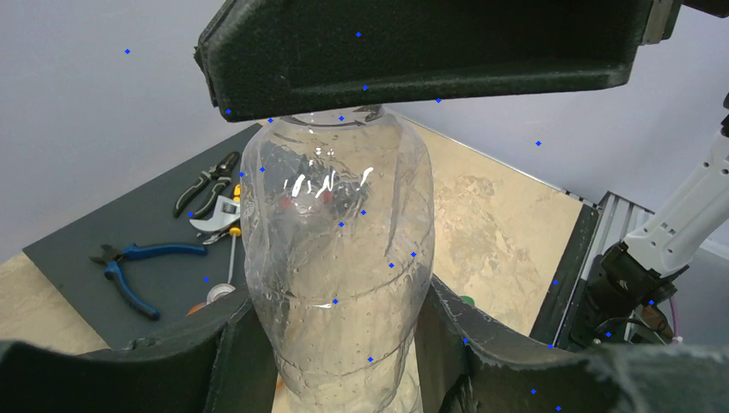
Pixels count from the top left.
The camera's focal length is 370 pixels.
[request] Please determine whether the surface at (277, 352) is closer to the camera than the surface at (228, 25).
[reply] no
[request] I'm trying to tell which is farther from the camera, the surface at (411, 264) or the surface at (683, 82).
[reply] the surface at (683, 82)
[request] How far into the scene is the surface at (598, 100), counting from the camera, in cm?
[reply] ~70.5 cm
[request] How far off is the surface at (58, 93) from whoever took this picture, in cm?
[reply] ~52.1 cm
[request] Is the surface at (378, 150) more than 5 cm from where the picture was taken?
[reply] yes
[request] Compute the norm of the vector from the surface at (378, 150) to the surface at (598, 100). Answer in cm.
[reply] ~78.0 cm
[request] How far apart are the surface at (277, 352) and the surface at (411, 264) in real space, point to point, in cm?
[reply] ~4.6 cm
